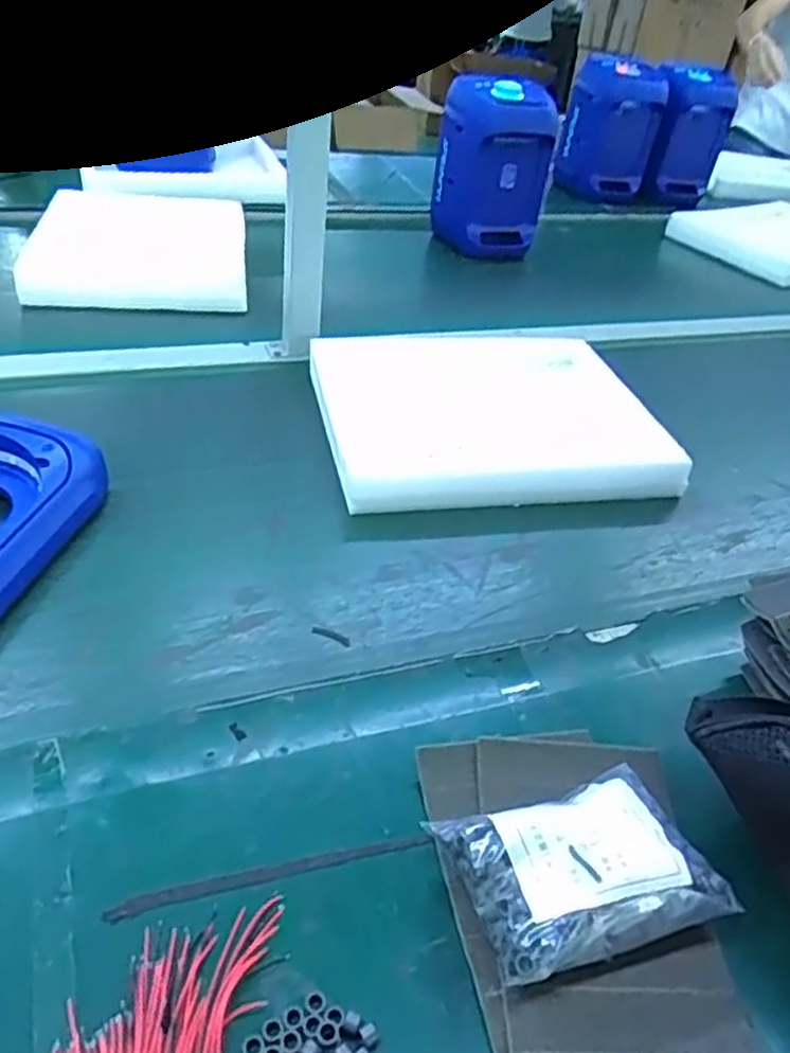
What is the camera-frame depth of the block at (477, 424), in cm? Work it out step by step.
Edge pixels: (334, 465), (683, 448)
Actual span across the line of sight ≈ 39.3 cm
Apparent span = √((683 - 334)² + (465 - 448)²) = 349 px
Focal length ≈ 770 px
Distance from the camera = focal length × actual span / apparent span = 770 × 39.3 / 349 = 86.7 cm
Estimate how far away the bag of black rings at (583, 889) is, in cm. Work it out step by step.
Edge pixels: (422, 824), (743, 911)
Actual span across the line of sight ≈ 18.4 cm
Apparent span = √((743 - 422)² + (911 - 824)²) = 333 px
Distance from the camera = focal length × actual span / apparent span = 770 × 18.4 / 333 = 42.5 cm
